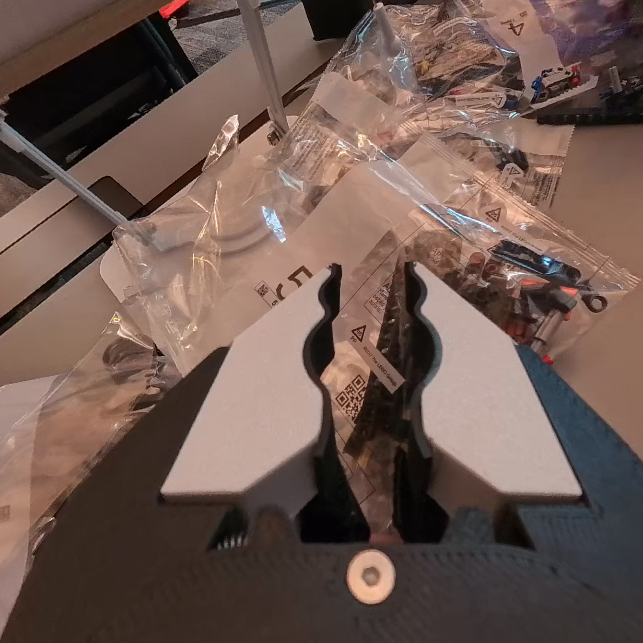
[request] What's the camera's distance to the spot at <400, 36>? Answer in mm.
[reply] 328 millimeters
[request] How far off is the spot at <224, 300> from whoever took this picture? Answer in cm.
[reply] 28.3 centimeters
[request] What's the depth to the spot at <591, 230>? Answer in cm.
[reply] 21.1 centimeters
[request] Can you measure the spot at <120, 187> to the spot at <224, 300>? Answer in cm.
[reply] 22.3 centimeters
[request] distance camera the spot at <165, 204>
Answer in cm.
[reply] 36.9 centimeters
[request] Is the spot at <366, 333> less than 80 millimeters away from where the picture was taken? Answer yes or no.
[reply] no
